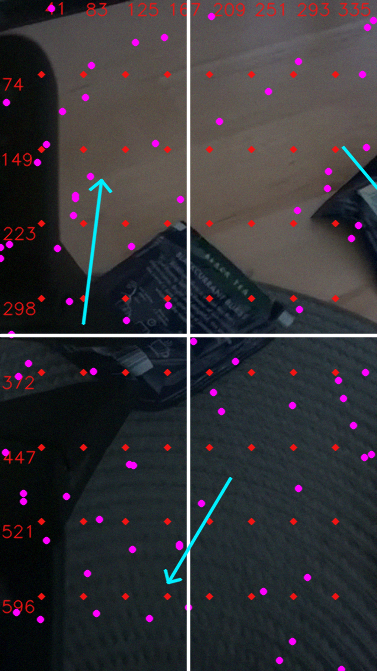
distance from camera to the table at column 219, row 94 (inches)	6.6
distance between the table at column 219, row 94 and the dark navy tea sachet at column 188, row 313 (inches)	5.0
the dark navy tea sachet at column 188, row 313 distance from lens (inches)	4.3
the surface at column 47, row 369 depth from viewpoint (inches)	4.8
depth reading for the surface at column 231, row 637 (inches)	4.1
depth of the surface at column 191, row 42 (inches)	6.9
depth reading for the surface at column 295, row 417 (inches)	4.8
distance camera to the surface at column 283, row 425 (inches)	4.8
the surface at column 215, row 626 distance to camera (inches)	4.1
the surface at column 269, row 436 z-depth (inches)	4.7
